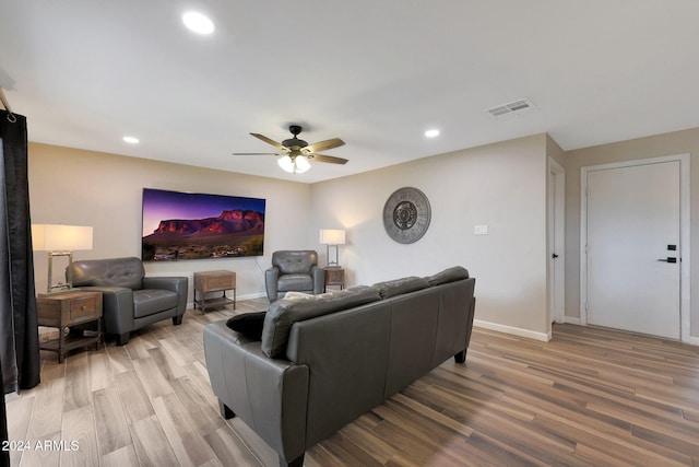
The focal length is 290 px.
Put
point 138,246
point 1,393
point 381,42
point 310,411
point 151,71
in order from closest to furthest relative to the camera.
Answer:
point 1,393
point 310,411
point 381,42
point 151,71
point 138,246

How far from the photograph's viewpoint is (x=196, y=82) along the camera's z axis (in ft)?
7.20

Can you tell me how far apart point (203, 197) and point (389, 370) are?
166 inches

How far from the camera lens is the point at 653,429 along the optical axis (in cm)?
182

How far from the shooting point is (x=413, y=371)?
2.13 metres

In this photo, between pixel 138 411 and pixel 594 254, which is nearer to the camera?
pixel 138 411

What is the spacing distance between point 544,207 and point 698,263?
175cm

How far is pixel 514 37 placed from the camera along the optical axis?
170 centimetres

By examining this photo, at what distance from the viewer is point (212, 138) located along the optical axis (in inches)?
136

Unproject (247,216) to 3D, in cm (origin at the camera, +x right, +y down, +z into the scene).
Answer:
(-190, -32, 530)

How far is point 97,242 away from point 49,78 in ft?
8.57

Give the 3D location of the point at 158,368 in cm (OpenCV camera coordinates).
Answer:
(-172, 121, 258)

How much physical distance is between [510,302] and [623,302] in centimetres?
148

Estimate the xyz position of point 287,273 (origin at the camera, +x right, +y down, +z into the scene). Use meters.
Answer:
(-1.12, 0.74, 5.20)

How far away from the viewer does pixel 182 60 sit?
1921mm

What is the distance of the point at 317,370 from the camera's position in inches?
57.6

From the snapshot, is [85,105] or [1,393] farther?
[85,105]

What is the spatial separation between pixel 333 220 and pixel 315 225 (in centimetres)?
63

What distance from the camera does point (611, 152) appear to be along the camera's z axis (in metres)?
3.68

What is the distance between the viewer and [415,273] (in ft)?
14.6

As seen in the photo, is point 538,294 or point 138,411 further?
point 538,294

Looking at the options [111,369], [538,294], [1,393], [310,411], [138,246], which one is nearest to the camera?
[1,393]

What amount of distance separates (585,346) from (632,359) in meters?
0.38
